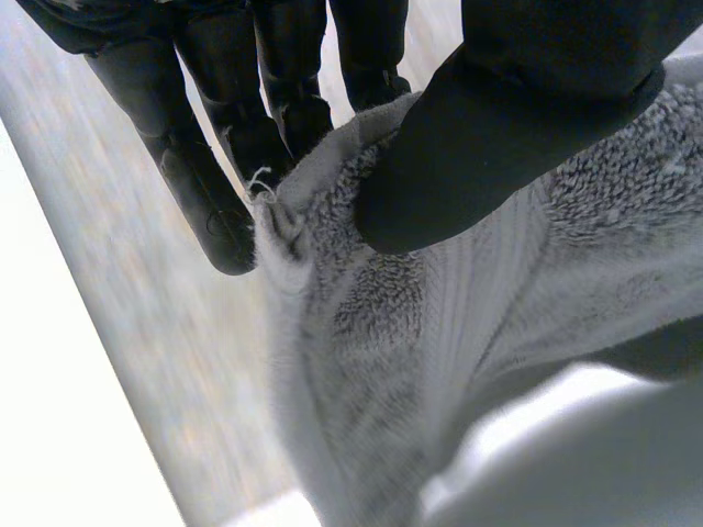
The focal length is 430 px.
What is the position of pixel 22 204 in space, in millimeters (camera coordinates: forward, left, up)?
(563, 435, 82)

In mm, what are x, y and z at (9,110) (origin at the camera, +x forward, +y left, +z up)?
(599, 481, 220)

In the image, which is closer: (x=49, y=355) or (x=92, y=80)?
(x=49, y=355)

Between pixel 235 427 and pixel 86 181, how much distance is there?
1.318 feet

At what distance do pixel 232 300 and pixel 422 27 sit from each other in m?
0.481

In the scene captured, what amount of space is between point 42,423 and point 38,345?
90 millimetres

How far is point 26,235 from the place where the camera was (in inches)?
21.56

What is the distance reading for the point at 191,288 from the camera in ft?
1.962

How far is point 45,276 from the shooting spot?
0.548 metres

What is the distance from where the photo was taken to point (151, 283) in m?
0.596

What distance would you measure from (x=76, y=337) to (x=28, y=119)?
0.319 m

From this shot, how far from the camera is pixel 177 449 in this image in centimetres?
58.8

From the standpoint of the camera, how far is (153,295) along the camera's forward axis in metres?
0.596

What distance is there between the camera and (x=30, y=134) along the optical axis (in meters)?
0.598

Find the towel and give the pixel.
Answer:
(441, 329)

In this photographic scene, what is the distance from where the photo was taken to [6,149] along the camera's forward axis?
0.580 meters

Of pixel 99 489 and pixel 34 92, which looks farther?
pixel 34 92

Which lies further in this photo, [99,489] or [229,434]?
[229,434]
